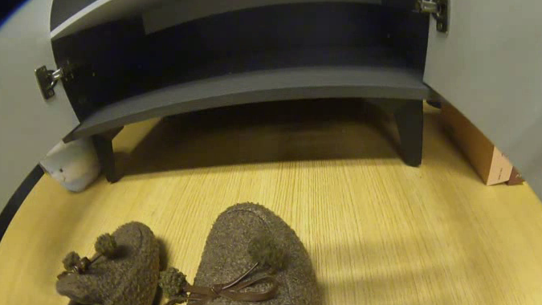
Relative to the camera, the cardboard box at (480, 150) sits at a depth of 0.27 metres.
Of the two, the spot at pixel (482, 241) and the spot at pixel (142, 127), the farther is the spot at pixel (142, 127).
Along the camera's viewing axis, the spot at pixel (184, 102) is 0.28 metres out.
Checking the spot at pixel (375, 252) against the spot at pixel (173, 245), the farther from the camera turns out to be the spot at pixel (173, 245).
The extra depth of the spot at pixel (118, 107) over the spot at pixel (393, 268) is 0.15 metres.
